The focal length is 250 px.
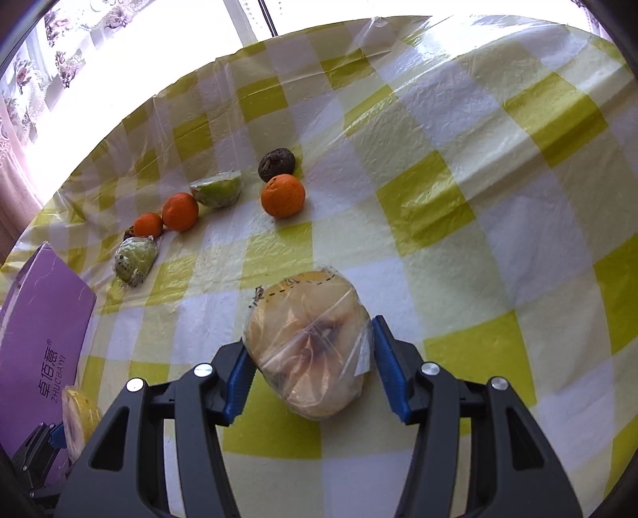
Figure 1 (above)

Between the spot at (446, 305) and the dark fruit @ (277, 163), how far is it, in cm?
around 20.1cm

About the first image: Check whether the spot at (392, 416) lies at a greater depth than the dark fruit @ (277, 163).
no

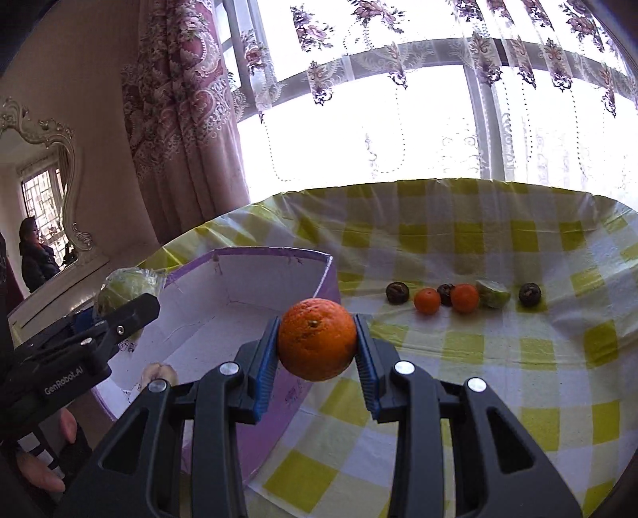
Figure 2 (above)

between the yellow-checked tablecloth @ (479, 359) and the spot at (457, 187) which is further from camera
the spot at (457, 187)

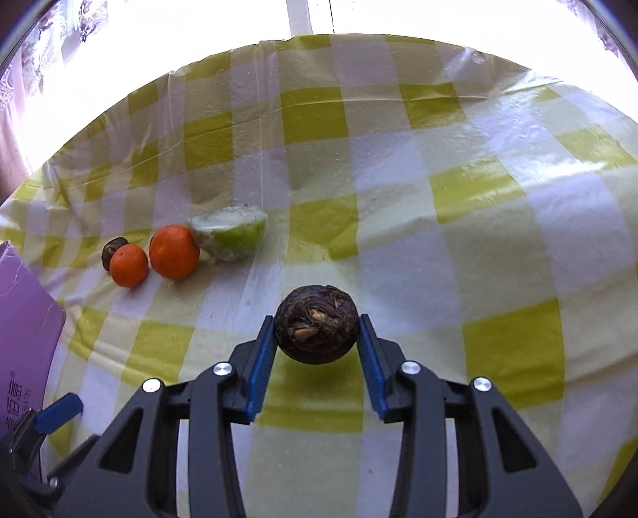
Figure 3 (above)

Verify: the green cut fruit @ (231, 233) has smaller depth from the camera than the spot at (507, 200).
no

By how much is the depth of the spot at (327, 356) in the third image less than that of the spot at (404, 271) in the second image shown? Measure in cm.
33.5cm

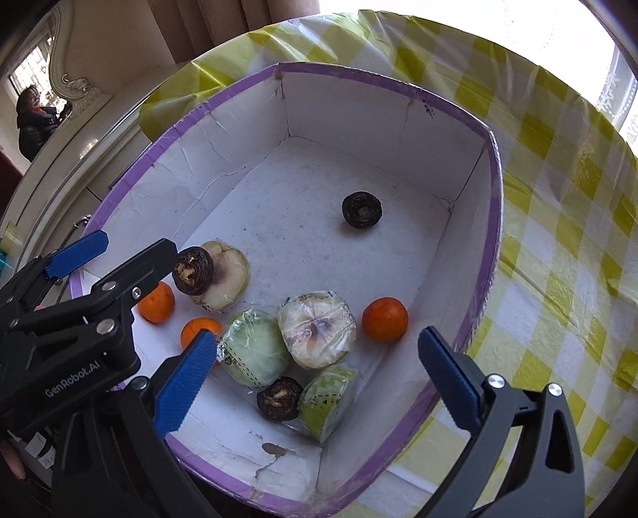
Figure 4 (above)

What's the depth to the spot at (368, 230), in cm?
around 25.2cm

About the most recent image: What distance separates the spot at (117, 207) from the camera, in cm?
around 15.4cm

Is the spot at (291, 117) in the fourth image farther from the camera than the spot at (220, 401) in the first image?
yes

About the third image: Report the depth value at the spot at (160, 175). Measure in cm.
around 23.8cm

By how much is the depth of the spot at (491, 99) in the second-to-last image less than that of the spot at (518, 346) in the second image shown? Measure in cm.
7.9cm

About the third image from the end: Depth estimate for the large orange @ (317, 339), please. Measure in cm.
around 9.5cm

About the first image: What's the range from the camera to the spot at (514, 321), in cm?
around 10.0cm

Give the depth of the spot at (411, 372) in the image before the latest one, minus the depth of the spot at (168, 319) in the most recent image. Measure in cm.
-14.4cm

